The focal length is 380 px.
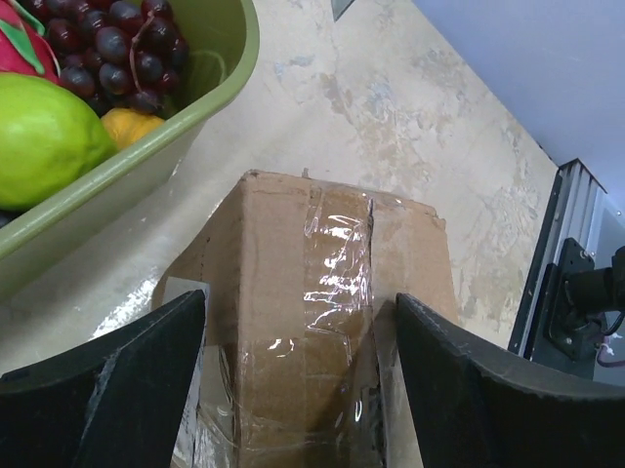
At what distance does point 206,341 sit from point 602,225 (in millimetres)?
813

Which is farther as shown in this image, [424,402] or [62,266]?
[62,266]

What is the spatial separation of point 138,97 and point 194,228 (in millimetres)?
127

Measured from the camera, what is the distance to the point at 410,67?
0.570m

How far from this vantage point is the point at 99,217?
0.810 ft

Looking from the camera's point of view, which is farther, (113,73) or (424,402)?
(113,73)

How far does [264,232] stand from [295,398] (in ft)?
0.185

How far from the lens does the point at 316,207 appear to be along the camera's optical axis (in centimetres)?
14.8

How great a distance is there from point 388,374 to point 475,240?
43.8 cm

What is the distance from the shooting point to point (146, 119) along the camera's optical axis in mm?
269

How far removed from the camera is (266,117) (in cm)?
41.8

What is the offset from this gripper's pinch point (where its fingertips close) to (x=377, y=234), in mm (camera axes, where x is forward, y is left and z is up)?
(8, -32, 26)

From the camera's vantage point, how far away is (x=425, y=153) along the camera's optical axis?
53.0 cm

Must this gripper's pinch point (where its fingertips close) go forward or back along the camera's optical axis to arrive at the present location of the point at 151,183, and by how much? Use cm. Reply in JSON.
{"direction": "forward", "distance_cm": 13.9}

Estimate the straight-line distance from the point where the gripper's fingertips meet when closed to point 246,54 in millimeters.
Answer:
150

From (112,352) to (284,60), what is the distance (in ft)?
1.443

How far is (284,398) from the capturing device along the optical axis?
0.120 meters

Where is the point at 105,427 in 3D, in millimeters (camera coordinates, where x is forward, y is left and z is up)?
(78, 44, -39)

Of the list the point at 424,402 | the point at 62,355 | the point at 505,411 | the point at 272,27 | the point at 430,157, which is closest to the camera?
the point at 505,411

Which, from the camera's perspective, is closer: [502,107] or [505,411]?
[505,411]

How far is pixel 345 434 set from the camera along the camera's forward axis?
0.125m

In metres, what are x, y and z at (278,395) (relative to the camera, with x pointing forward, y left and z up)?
(0.119, 0.013, -0.050)

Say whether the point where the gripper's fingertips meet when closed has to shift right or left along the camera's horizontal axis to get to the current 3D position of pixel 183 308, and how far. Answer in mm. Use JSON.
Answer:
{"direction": "left", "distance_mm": 36}

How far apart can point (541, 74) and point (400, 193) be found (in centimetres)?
39.7

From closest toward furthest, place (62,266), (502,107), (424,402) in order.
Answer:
1. (424,402)
2. (62,266)
3. (502,107)

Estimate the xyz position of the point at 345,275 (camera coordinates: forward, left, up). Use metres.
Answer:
(0.144, -0.010, -0.014)

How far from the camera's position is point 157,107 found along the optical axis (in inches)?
10.50
